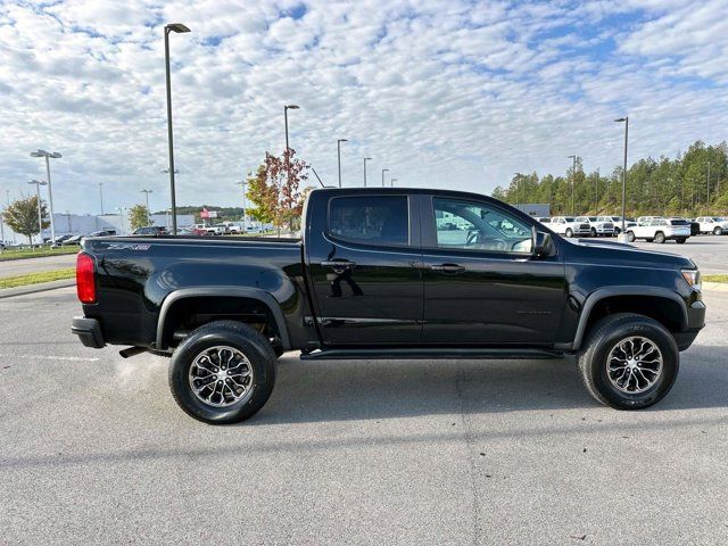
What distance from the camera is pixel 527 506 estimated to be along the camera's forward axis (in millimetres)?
2811

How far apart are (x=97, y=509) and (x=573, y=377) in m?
4.39

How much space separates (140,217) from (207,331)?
77.0 metres

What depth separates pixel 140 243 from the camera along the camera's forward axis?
4105mm

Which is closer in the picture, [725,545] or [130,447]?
[725,545]

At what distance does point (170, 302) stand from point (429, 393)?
247 cm

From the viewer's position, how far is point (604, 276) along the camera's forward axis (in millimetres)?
4156

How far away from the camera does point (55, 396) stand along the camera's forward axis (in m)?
4.68

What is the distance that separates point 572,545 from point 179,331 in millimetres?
3438

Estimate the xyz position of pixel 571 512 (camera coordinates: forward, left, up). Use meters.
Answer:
(2.75, -1.16, -1.34)

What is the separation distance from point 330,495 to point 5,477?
7.00ft

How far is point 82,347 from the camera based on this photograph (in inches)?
258

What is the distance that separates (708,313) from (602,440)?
6.14 m

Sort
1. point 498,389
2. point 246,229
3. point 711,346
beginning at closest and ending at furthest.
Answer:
point 498,389, point 711,346, point 246,229

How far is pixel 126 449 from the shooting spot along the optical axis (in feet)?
11.7

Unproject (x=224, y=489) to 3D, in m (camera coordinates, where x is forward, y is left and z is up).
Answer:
(3.02, 0.86, -1.33)

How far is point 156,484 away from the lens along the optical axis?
3.09m

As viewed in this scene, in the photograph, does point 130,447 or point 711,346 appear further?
point 711,346

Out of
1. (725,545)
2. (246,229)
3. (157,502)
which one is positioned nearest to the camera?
(725,545)

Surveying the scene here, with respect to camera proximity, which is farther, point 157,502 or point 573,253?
point 573,253

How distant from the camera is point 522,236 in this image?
4289 millimetres

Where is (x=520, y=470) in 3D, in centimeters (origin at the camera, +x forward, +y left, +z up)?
(321, -102, -129)

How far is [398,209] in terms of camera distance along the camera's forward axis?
430cm
